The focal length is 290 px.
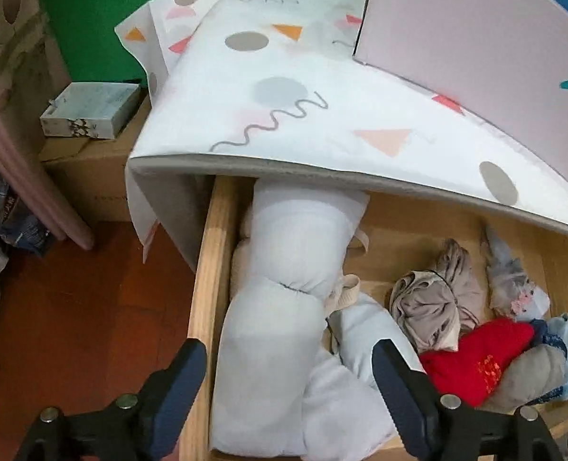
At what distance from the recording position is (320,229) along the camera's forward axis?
0.499 feet

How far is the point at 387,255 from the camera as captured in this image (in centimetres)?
27.4

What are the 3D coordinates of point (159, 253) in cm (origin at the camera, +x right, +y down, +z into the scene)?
(-26.9, 4.4, 59.2)

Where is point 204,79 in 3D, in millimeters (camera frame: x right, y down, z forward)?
(-49, -94, 158)

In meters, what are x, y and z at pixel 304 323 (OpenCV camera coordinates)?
(0.011, 0.049, 0.150)

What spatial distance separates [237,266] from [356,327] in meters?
0.099

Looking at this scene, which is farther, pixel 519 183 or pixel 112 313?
pixel 112 313

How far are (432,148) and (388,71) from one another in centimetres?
7.4

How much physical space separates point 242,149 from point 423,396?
0.123 meters

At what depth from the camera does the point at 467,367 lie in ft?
0.595

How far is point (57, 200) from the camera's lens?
0.411m

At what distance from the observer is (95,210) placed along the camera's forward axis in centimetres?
56.2

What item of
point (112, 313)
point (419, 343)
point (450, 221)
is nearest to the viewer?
point (419, 343)

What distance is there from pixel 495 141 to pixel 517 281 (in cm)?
16.7

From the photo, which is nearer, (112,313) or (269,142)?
(269,142)

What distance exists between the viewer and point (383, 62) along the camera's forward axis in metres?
0.172

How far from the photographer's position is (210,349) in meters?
0.158

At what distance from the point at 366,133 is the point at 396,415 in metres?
0.130

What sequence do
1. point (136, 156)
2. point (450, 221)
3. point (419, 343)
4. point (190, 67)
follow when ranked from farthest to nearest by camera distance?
point (450, 221) → point (419, 343) → point (190, 67) → point (136, 156)

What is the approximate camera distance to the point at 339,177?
135 millimetres

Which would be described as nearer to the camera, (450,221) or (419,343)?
(419,343)

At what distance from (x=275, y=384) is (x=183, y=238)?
0.130m

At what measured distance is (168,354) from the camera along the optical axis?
1.636 ft
